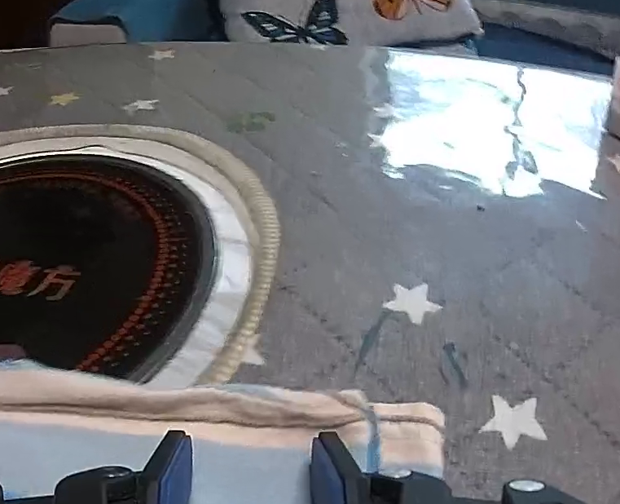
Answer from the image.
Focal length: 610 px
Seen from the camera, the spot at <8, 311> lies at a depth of twenty-four centimetres.
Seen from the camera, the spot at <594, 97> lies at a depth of forty-four centimetres.
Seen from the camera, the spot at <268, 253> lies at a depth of twenty-seven centimetres.
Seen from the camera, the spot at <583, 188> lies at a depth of thirty-two centimetres.
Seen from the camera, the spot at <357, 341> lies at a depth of twenty-three centimetres.
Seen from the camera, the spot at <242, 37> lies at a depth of one hundred thirty-six centimetres.
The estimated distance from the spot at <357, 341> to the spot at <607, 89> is thirty-seven centimetres.
